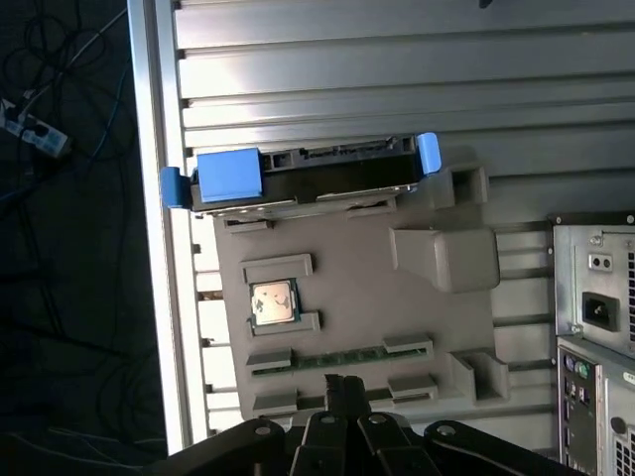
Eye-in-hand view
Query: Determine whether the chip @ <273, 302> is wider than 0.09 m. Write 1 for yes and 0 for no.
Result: 0
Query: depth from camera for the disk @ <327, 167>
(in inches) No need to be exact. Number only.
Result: 7
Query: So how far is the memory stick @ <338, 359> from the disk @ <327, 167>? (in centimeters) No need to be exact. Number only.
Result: 19
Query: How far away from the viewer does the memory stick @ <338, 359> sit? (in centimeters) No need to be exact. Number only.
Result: 31
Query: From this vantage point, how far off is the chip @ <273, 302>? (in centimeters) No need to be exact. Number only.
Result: 31
